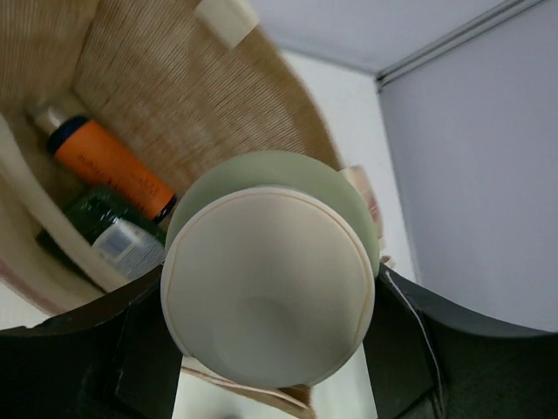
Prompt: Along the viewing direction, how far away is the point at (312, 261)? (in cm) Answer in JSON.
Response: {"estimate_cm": 8.6}

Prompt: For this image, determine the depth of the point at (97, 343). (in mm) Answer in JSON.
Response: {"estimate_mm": 66}

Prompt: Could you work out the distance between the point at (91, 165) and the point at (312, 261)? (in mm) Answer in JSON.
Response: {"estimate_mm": 334}

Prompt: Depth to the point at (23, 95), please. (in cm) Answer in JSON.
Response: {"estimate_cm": 29.9}

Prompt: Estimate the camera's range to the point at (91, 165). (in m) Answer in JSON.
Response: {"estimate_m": 0.346}

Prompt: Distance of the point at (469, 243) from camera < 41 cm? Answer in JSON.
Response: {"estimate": false}

